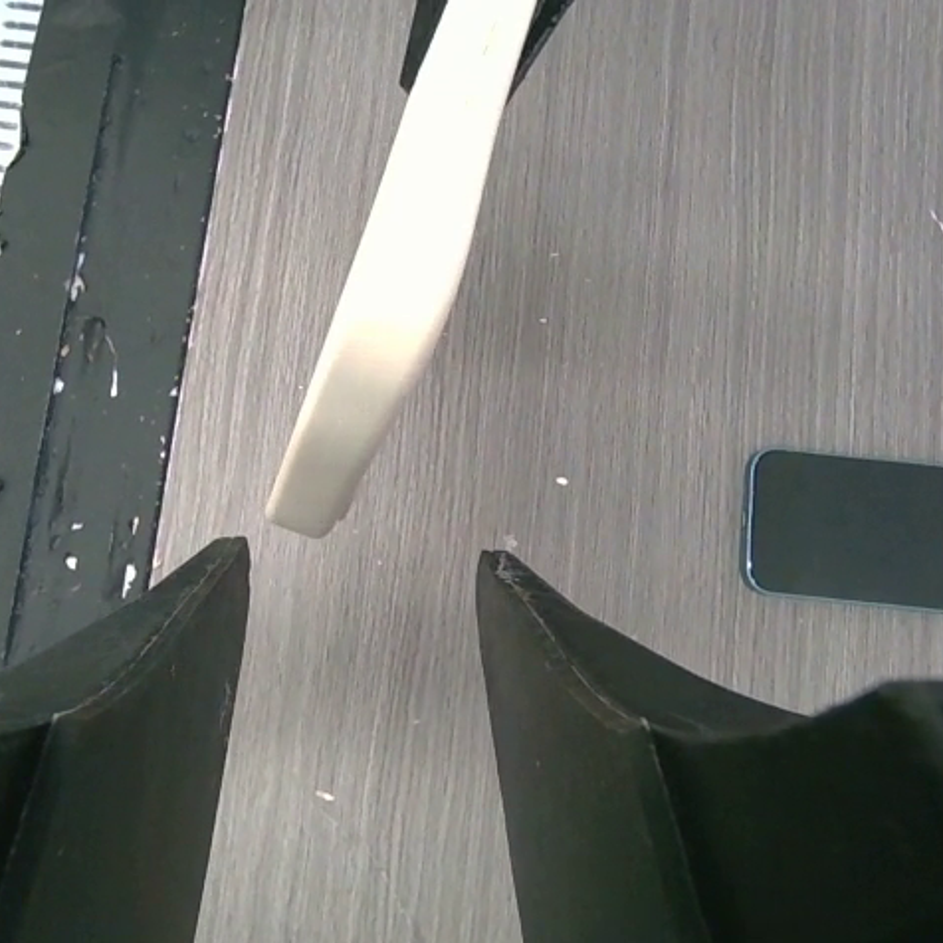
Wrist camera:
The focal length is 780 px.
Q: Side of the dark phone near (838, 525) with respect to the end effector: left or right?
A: Right.
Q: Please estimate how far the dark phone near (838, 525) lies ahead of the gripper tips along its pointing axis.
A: Approx. 13.8 cm.
